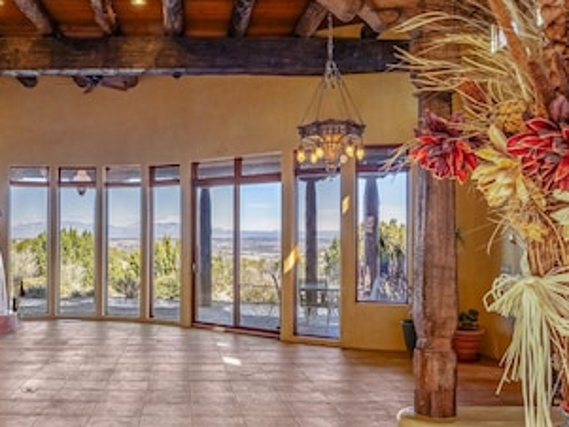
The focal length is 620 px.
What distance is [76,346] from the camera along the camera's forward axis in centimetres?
808

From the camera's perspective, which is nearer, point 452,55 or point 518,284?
point 518,284

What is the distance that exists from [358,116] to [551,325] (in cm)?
783

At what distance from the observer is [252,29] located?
6.06 metres

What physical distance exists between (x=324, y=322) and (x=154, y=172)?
4.02 meters

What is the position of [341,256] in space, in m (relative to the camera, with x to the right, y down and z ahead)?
(0.74, 0.61, 9.00)

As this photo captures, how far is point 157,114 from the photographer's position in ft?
34.9

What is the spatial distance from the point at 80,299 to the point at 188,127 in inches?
146

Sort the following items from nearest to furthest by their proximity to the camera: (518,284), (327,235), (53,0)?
(518,284), (53,0), (327,235)

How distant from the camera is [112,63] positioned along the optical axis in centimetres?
584

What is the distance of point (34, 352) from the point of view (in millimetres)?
7574

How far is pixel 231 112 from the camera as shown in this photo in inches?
392

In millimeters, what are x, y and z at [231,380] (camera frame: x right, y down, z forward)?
(-579, 1774, 6497)

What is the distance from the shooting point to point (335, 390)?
632 cm

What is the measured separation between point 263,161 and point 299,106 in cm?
104

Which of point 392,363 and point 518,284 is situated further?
point 392,363

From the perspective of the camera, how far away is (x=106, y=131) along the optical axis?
1080 cm

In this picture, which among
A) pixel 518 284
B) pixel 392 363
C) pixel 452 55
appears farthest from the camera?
pixel 392 363

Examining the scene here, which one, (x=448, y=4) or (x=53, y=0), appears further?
(x=53, y=0)

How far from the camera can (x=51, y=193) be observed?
1078cm

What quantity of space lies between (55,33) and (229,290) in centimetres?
549

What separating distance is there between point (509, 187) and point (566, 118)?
15 cm

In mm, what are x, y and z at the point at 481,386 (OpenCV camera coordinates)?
(1970, 1797, 6806)
